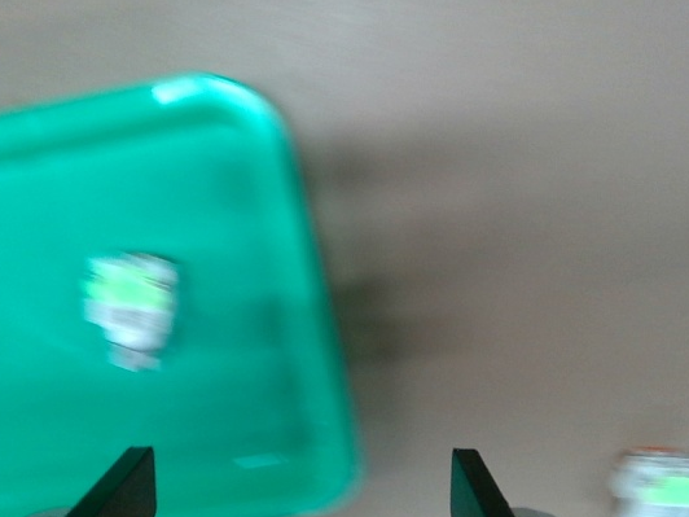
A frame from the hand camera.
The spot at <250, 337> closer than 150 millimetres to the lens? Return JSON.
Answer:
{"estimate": false}
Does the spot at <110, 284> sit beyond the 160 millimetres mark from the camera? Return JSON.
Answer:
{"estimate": true}
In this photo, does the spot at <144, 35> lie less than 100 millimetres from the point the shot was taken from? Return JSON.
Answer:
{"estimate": false}
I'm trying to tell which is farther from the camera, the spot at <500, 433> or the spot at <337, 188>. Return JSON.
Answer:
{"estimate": "spot at <500, 433>"}
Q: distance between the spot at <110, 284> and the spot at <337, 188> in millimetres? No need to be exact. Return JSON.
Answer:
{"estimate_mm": 133}
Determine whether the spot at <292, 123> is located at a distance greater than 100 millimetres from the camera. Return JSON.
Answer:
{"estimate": true}
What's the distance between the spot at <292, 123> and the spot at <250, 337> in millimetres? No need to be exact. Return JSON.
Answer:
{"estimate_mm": 129}
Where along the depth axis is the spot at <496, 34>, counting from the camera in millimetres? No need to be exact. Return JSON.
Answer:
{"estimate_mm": 255}
